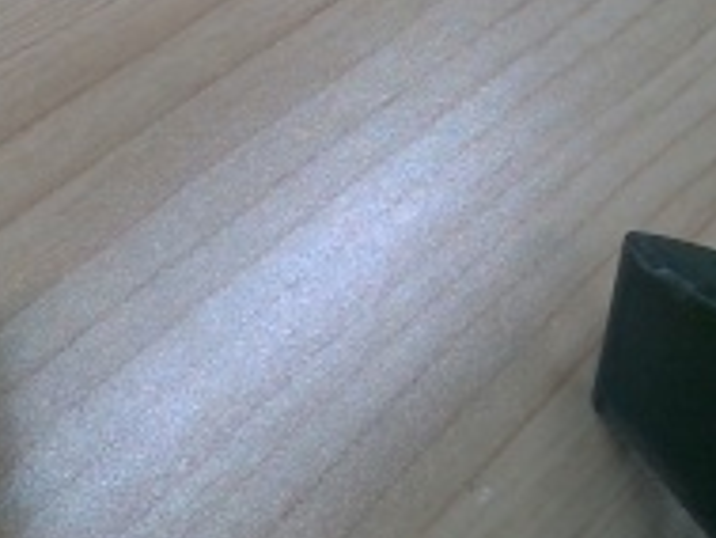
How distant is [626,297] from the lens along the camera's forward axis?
0.089 metres

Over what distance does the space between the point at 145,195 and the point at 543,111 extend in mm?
61

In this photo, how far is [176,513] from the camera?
0.312 ft

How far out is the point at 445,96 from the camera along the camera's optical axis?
12.9 cm

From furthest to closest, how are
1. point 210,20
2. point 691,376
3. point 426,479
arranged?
point 210,20
point 426,479
point 691,376

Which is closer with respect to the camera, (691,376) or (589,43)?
(691,376)

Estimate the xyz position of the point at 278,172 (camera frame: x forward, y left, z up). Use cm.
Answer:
(11.8, 1.2, 1.4)

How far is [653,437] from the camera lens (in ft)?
0.294

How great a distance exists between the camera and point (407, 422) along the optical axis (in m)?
0.105

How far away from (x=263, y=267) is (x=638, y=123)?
0.062m

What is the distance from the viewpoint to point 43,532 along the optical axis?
3.60 inches

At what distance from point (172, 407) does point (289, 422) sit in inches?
0.58

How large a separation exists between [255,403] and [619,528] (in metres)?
0.046

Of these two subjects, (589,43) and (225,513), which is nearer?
(225,513)

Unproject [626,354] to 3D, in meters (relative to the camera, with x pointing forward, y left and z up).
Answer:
(0.093, -0.028, -0.009)

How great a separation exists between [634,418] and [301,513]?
39 mm

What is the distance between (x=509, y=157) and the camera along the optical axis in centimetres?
12.6

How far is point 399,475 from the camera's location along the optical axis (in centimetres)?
10.2

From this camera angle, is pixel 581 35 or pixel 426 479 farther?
pixel 581 35

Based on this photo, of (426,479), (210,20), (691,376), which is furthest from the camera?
(210,20)

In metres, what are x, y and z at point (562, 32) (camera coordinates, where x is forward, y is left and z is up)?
(0.138, -0.032, 0.037)

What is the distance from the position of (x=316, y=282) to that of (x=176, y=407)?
2.5cm

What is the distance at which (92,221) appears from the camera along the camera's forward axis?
4.33 inches
